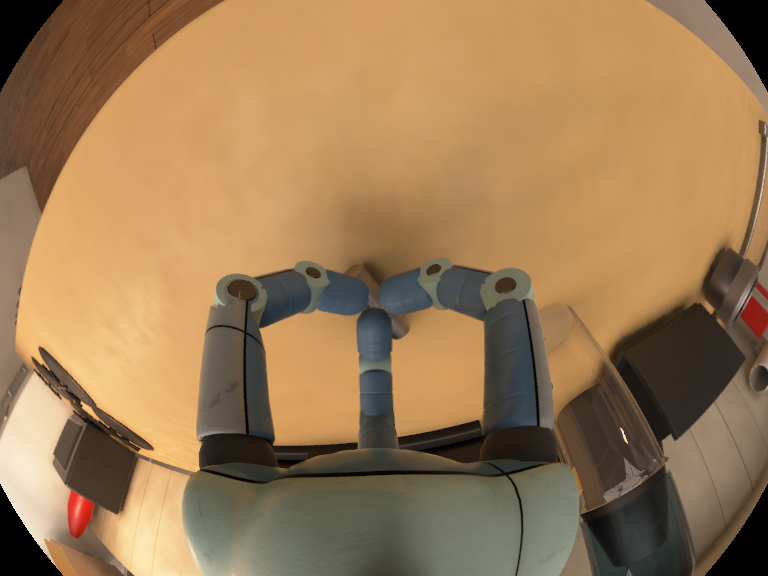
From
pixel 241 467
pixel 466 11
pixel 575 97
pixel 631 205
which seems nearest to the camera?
pixel 241 467

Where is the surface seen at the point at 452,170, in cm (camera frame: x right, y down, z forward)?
(3.6, -6.2, 12.4)

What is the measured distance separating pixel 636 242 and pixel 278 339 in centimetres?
32.1

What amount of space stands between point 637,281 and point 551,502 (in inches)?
11.08

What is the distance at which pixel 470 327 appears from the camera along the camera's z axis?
0.192 metres

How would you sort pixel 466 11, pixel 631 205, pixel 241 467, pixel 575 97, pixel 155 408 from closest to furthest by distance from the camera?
pixel 241 467 → pixel 466 11 → pixel 575 97 → pixel 631 205 → pixel 155 408

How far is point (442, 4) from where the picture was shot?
70 millimetres

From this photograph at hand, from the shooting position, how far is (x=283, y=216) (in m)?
0.134

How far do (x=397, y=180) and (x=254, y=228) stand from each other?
8.6 cm

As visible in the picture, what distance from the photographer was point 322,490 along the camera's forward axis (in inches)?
0.88

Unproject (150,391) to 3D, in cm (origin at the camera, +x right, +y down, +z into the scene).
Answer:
(-34.9, 15.5, 25.4)

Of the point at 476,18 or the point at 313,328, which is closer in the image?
the point at 476,18

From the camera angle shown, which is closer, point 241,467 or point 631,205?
point 241,467

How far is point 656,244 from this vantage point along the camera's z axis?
0.152 meters

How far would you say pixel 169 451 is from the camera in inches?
18.40

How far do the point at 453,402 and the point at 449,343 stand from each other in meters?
0.103

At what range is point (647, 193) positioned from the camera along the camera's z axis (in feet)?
0.408

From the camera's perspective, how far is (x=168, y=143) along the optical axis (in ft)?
0.322

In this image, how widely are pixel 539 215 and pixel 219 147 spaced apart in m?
0.193

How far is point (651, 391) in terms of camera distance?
15.8 centimetres

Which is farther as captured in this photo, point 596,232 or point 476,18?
point 596,232

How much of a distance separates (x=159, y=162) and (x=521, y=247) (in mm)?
238

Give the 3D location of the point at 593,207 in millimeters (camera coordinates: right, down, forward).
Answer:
(148, -57, 135)
